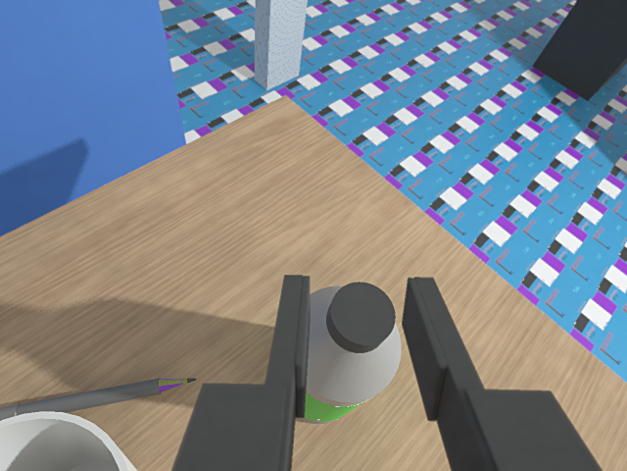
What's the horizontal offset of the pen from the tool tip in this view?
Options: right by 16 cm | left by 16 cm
left by 16 cm
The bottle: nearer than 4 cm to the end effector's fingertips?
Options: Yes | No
No
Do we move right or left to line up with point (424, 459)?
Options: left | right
right
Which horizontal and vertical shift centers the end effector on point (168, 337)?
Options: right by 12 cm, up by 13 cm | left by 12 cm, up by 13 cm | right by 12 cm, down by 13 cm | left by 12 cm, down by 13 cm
left by 12 cm, down by 13 cm
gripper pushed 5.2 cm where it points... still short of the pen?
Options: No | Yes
Yes
